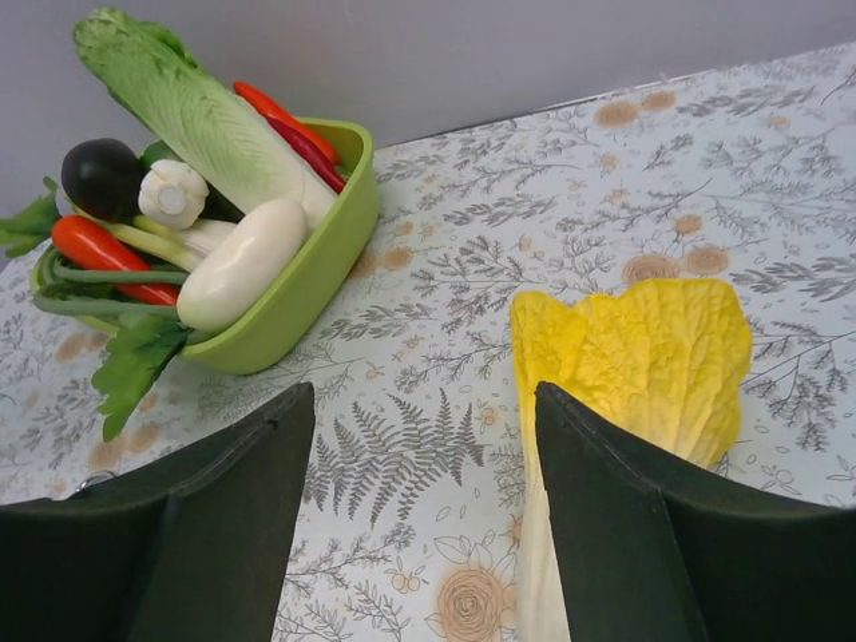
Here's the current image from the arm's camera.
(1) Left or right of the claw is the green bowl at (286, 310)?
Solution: left
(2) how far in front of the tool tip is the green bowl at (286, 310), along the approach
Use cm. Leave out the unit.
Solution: 20.4
